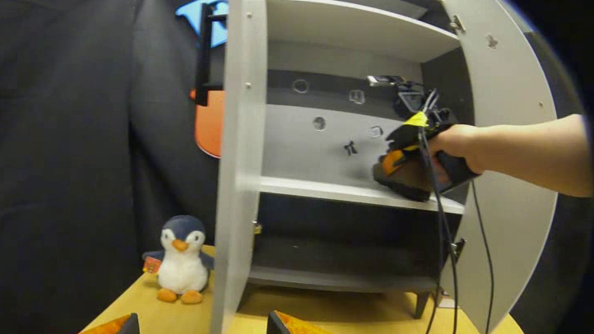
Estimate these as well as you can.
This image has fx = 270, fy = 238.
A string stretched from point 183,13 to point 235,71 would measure thirty-seven inches.
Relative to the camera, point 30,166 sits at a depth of seventeen inches.
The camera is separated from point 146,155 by thirty-three inches.
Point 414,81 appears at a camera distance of twenty-nine inches.
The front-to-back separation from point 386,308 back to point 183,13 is eleven inches.
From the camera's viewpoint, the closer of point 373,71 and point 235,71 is point 235,71.
